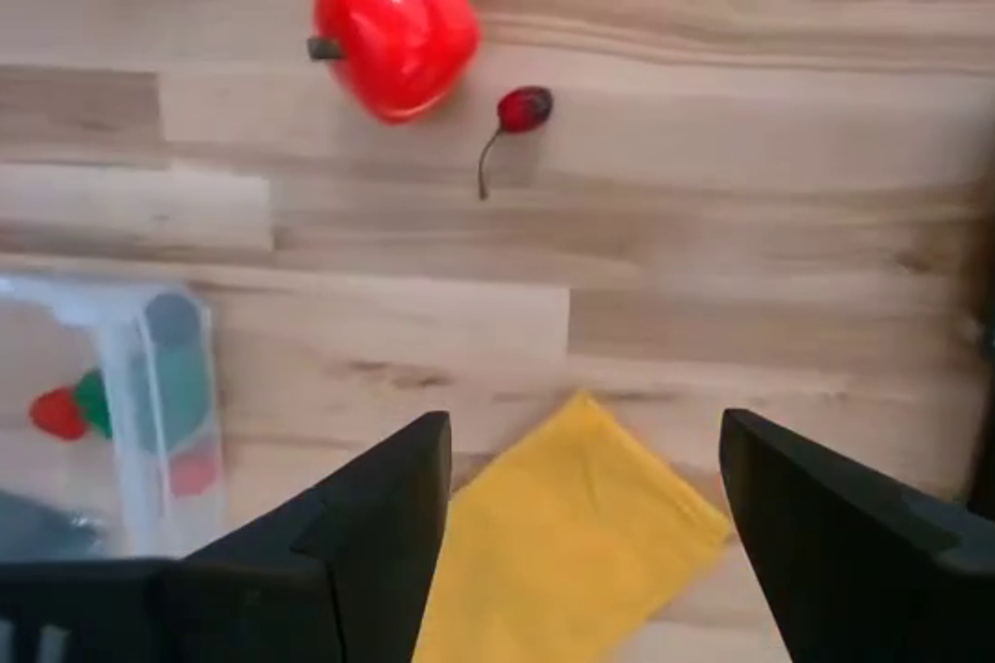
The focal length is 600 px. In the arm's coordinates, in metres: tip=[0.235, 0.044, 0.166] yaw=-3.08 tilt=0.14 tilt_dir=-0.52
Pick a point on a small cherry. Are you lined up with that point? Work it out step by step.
Small cherry: at (527, 104)
Going straight down, the gripper lands at: (602, 266)
Gap right in the picture: about -0.033 m
Gap up in the picture: about 0.071 m
Picture right, in the arm's axes = (cos(yaw), sin(yaw)) = (cos(-3.08), sin(-3.08)) = (-0.998, -0.062)
Picture up, in the arm's axes = (-sin(yaw), cos(yaw)) = (0.062, -0.998)
Move = gap right * picture right + gap up * picture up = -0.033 * (-0.998, -0.062) + 0.071 * (0.062, -0.998) = (0.037, -0.069) m
New position = tip + move = (0.235, 0.044) + (0.037, -0.069) = (0.272, -0.025) m
Distance to move = sqrt(0.037^2 + (-0.069)^2) = 0.078 m
Lined up (within 0.02 m)? 0.078 >= 0.02, so no
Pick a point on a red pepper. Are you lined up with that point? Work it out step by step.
Red pepper: at (397, 45)
Going straight down, the gripper lands at: (602, 266)
Gap right in the picture: about -0.076 m
Gap up in the picture: about 0.089 m
Picture right, in the arm's axes = (cos(yaw), sin(yaw)) = (cos(-3.08), sin(-3.08)) = (-0.998, -0.062)
Picture up, in the arm's axes = (-sin(yaw), cos(yaw)) = (0.062, -0.998)
Move = gap right * picture right + gap up * picture up = -0.076 * (-0.998, -0.062) + 0.089 * (0.062, -0.998) = (0.081, -0.084) m
New position = tip + move = (0.235, 0.044) + (0.081, -0.084) = (0.316, -0.040) m
Distance to move = sqrt(0.081^2 + (-0.084)^2) = 0.117 m
Lined up (within 0.02 m)? 0.117 >= 0.02, so no
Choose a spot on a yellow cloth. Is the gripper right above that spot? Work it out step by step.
Yellow cloth: at (585, 535)
Going straight down, the gripper lands at: (602, 266)
Gap right in the picture: about -0.004 m
Gap up in the picture: about -0.136 m
Picture right, in the arm's axes = (cos(yaw), sin(yaw)) = (cos(-3.08), sin(-3.08)) = (-0.998, -0.062)
Picture up, in the arm's axes = (-sin(yaw), cos(yaw)) = (0.062, -0.998)
Move = gap right * picture right + gap up * picture up = -0.004 * (-0.998, -0.062) + (-0.136) * (0.062, -0.998) = (-0.004, 0.136) m
New position = tip + move = (0.235, 0.044) + (-0.004, 0.136) = (0.231, 0.180) m
Distance to move = sqrt((-0.004)^2 + 0.136^2) = 0.136 m
Lined up (within 0.02 m)? 0.136 >= 0.02, so no
